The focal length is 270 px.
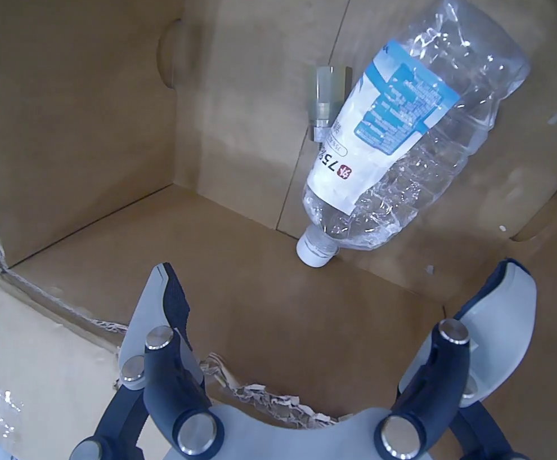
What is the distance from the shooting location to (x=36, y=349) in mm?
170

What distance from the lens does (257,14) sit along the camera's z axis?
0.182m

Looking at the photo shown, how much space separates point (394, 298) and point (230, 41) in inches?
9.91

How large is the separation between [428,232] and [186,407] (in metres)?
0.214

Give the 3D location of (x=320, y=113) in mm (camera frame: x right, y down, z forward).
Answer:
(31, -83, 195)

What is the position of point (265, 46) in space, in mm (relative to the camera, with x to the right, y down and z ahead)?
(-10, -129, 191)

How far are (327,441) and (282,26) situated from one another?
0.222 m

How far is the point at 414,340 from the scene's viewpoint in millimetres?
210

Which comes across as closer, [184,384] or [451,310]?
[184,384]

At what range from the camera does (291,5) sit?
172 mm

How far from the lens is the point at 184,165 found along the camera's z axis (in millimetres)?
274

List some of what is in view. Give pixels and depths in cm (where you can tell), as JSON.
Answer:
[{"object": "box", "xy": [89, 102]}, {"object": "crumpled bottle", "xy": [396, 142]}, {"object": "metal fitting", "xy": [326, 98], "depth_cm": 19.0}]

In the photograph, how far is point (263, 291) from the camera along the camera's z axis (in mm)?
220

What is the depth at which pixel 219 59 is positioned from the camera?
0.208 meters

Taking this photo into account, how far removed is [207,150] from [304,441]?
9.47 inches

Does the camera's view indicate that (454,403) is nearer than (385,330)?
Yes

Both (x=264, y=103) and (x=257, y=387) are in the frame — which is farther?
(x=264, y=103)

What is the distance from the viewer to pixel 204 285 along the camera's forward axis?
8.36 inches
